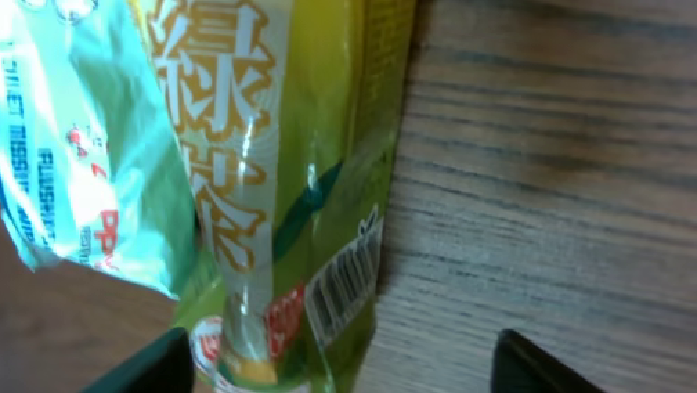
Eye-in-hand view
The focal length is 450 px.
Query: If you measured straight from the spot at (493, 227) to the spot at (524, 320) with a ruler, what would you get? (Unit: centimetres) Roughly is fine. Spell it out.
Result: three centimetres
Query: Is the spot at (172, 374) more distant from the camera than 14 centimetres? Write 1 for yes and 0 for no.
Result: 0
Query: what is distance of the spot at (22, 292) to the camera
(Unit: centimetres) Roughly is fine. Spell it out.
Result: twenty-two centimetres
Query: What's the spatial distance between the spot at (172, 374) and the spot at (152, 107)? (Unit: centimetres) Roughly is fine. Spell it out.
Result: seven centimetres
Query: Find the distance between the spot at (0, 323) and the camera. (Unit: centimetres) Roughly is fine. Spell it out.
Result: twenty-five centimetres
Query: Tell me which of the spot at (498, 325) and the spot at (152, 107) is more distant from the lens.
Result: the spot at (498, 325)
Query: Roughly how far is the spot at (22, 292) from the spot at (0, 323) in the actual scene? (Unit: centimetres) Roughly is fine. Spell it out.
Result: four centimetres
Query: Find the depth of the spot at (524, 320). (Unit: centimetres) Roughly is fine. Spell it out.
Result: thirteen centimetres
